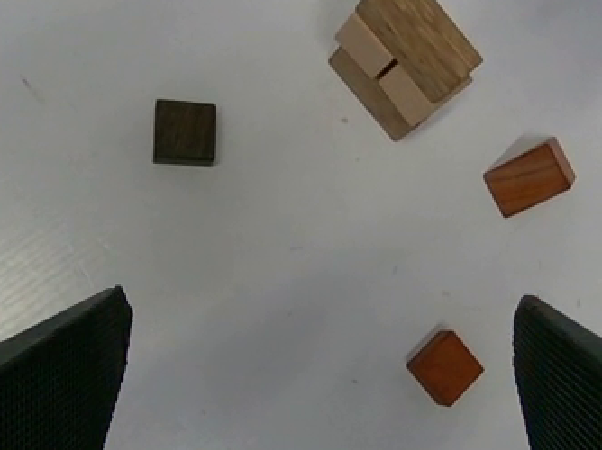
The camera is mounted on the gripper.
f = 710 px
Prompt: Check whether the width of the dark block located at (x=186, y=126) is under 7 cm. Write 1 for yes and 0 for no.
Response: 1

